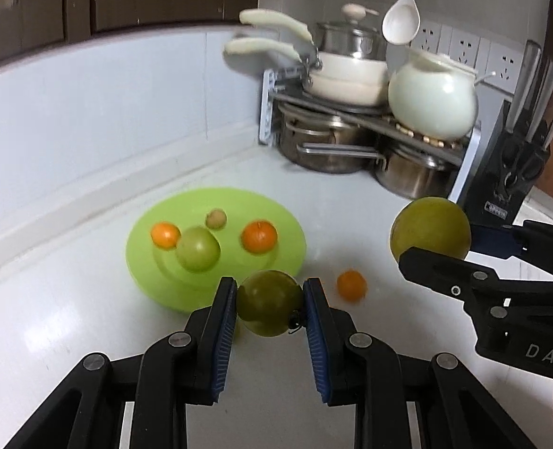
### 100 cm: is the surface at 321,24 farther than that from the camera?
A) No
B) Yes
A) No

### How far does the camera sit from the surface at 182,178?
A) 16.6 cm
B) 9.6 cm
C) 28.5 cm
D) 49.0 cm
D) 49.0 cm

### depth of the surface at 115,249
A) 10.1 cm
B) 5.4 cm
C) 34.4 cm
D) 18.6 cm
C) 34.4 cm

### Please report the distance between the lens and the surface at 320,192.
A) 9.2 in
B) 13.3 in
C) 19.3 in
C) 19.3 in

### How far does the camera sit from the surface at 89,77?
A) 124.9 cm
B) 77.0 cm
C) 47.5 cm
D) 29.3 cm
D) 29.3 cm

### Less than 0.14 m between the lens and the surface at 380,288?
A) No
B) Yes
A) No

